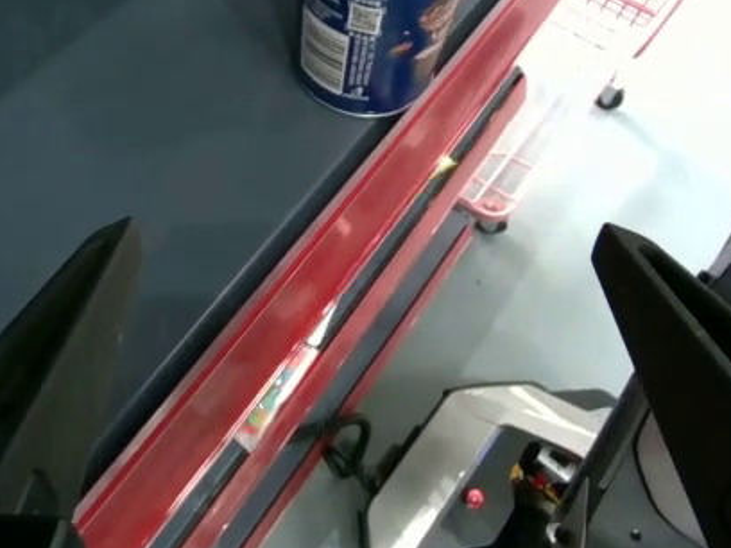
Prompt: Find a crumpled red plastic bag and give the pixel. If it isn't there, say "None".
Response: None

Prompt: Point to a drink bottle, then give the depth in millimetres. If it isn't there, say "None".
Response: None

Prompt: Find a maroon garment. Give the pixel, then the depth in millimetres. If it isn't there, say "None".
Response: None

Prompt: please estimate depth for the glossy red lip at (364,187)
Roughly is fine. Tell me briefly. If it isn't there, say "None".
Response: From the viewpoint of this photo, the glossy red lip at (364,187) is 252 millimetres away.

